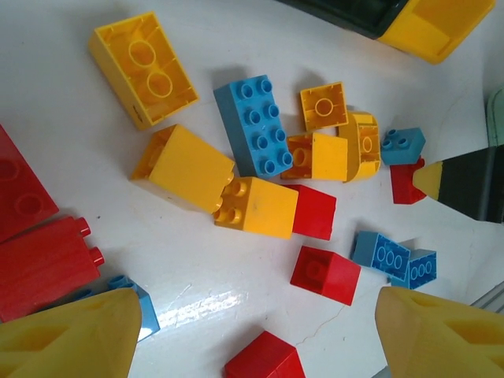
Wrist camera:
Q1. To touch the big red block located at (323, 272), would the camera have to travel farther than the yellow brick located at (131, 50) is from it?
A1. yes

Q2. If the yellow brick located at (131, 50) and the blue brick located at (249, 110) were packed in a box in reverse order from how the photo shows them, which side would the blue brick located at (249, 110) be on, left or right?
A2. left

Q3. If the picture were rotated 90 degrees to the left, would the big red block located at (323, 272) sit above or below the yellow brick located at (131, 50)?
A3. above

